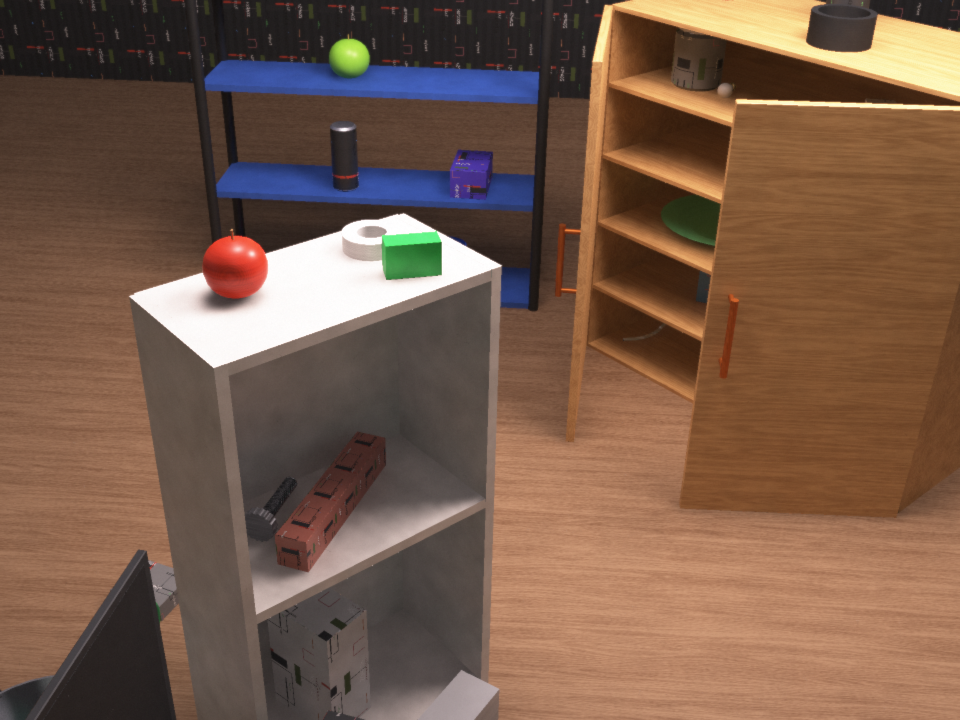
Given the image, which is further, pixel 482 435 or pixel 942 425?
pixel 942 425

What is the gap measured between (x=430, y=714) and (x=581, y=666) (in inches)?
9.57

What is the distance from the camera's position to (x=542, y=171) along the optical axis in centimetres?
216.1

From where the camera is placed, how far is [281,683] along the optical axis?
1.37 metres

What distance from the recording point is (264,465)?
126.2 cm

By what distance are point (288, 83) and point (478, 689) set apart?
1278 mm

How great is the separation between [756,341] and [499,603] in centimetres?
52.6

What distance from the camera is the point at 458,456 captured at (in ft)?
4.25

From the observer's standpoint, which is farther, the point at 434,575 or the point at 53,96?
the point at 53,96

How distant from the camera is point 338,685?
1.31 meters

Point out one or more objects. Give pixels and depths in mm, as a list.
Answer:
- bolt (265, 518): 1188 mm

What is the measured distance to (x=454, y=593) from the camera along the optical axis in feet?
4.62

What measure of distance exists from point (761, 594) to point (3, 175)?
2271 millimetres

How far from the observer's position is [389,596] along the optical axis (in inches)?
59.31

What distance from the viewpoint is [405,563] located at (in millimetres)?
1489

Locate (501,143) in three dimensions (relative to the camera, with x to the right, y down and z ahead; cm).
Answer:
(6.2, -62.4, 319.1)

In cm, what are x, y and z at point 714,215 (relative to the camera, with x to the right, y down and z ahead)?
(44.1, -27.2, 208.4)

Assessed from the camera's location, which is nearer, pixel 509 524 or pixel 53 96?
pixel 509 524
